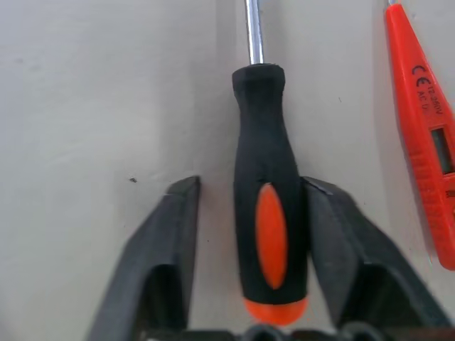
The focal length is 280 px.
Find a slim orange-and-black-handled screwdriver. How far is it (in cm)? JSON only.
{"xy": [270, 234], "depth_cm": 8.4}
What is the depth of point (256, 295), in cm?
8.8
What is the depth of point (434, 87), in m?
0.106
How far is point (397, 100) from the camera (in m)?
0.113
